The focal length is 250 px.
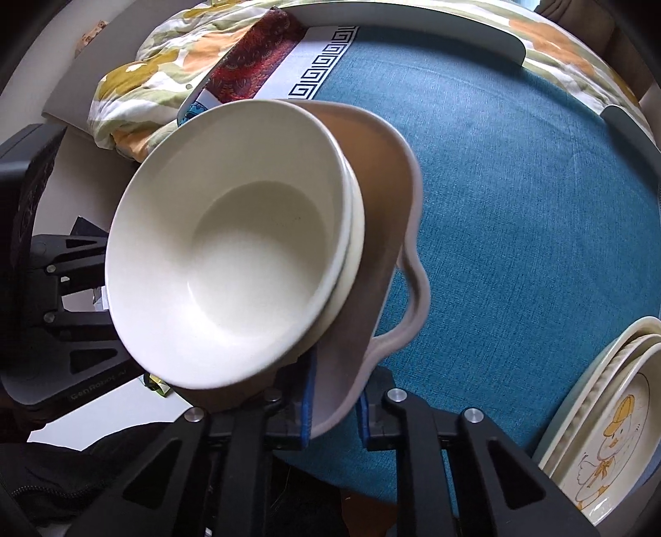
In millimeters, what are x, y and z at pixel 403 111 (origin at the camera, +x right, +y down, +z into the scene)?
(51, -123, 147)

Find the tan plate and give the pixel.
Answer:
(379, 232)

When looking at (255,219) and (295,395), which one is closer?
(295,395)

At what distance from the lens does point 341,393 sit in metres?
0.084

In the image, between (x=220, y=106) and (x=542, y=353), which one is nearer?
(x=220, y=106)

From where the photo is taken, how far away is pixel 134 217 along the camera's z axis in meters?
0.092

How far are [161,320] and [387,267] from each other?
0.100 metres

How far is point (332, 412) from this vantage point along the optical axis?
0.265ft

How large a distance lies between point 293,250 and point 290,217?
0.018 meters

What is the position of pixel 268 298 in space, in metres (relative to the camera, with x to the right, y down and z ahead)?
(-0.029, 0.007, 0.116)

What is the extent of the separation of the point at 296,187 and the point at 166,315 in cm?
9.0

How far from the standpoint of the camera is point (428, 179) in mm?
138

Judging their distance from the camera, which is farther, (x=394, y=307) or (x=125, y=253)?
(x=394, y=307)

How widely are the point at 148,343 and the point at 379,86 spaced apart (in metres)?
0.222

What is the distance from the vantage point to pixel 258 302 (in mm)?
117

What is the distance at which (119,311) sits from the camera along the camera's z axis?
0.251 ft

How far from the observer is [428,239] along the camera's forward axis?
13.6 centimetres

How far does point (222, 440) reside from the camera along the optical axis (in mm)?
63
